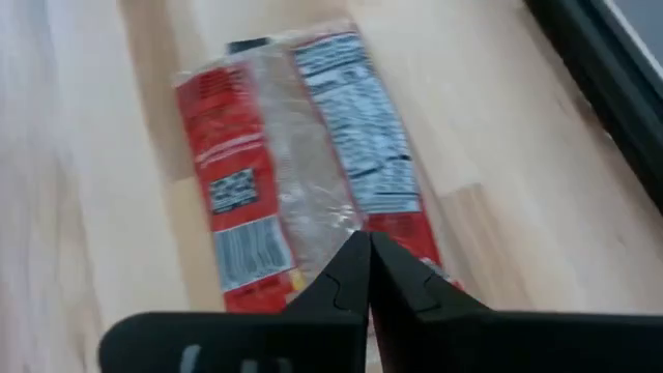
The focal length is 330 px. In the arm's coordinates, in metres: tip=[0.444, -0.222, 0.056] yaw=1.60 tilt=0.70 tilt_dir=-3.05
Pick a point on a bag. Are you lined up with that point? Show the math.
Bag: at (310, 258)
Where the gripper would land if lowered vertically: (364, 262)
Gap right in the image ≈ -0.025 m
Gap up in the image ≈ 0.001 m
Image right, in the arm's axes = (cos(yaw), sin(yaw)) = (cos(1.60), sin(1.60)) = (-0.029, 1.000)
Image up, in the arm's axes = (-sin(yaw), cos(yaw)) = (-1.000, -0.029)
Move = gap right × image right + gap up × image up = -0.025 × (-0.029, 1.000) + 0.001 × (-1.000, -0.029) = (0.000, -0.025) m
Goal = tip + move = (0.444, -0.222) + (0.000, -0.025) = (0.444, -0.247) m
Distance to move = √(0.000² + (-0.025)²) = 0.025 m
Lined up (within 0.02 m)? 0.025 ≥ 0.02, so no
